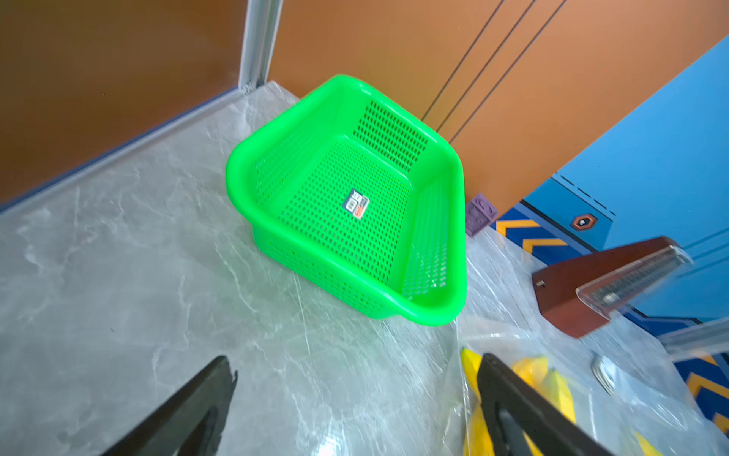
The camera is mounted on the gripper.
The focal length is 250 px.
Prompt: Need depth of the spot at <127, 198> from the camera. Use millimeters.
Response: 261 mm

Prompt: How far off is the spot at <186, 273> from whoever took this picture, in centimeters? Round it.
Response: 25 cm

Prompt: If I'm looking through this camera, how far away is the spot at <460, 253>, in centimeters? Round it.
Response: 30 cm

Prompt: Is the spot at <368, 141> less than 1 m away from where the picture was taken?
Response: Yes

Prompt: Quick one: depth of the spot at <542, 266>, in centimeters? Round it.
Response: 58 cm

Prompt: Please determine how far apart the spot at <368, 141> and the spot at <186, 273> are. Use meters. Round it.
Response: 0.37 m

